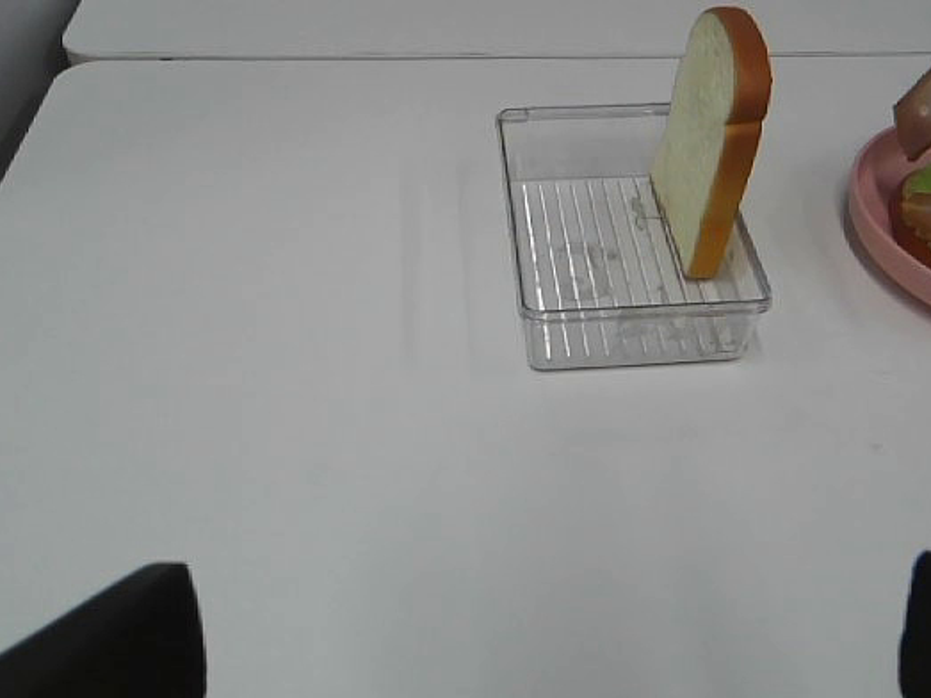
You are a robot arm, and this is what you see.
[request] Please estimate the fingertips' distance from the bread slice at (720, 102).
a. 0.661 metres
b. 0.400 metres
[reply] b.
